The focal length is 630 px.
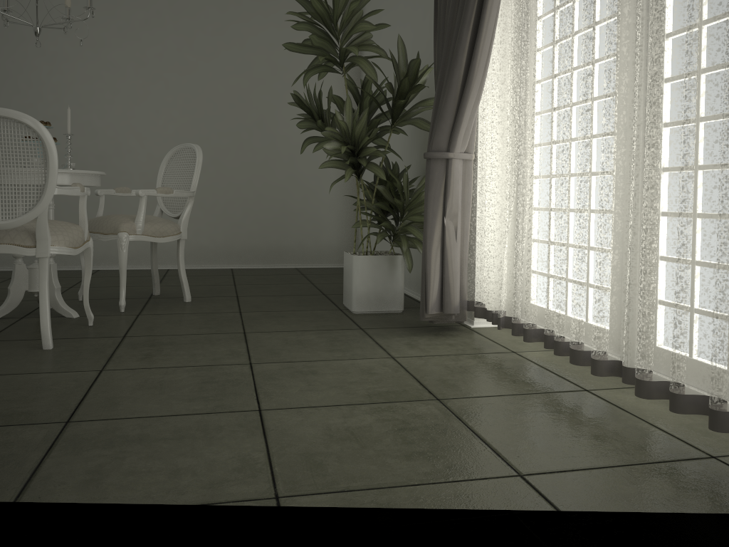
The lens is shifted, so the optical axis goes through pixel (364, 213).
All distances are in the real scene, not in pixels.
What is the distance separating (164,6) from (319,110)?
2.90 m

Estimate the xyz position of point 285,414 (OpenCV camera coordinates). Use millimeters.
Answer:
(-254, 646, 2030)

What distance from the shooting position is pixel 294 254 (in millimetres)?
6253

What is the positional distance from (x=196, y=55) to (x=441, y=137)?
11.9ft

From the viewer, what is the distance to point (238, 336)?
124 inches

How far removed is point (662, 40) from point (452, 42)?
4.18 ft

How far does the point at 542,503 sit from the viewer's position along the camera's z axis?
4.77 ft

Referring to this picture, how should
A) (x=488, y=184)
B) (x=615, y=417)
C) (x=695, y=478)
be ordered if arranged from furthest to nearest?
1. (x=488, y=184)
2. (x=615, y=417)
3. (x=695, y=478)

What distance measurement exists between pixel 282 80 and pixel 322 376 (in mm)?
4242

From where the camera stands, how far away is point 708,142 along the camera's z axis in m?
1.77

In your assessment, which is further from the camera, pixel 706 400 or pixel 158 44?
pixel 158 44

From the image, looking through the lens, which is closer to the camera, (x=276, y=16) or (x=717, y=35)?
(x=717, y=35)

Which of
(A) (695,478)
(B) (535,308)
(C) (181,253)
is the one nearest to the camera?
(A) (695,478)

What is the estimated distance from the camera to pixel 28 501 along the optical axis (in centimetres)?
143

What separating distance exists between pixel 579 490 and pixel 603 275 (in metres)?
0.83

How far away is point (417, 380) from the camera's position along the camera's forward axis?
7.96ft

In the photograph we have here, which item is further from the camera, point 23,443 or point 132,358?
point 132,358

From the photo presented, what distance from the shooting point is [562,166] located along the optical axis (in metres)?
2.43

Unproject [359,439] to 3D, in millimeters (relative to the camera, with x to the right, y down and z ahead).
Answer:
(-13, 654, 1827)

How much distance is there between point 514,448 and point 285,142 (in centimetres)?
479

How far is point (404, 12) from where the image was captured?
16.0 feet

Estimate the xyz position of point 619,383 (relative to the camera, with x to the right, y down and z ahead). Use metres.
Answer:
(0.99, 0.65, 2.43)

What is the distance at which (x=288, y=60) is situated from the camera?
6.19 m
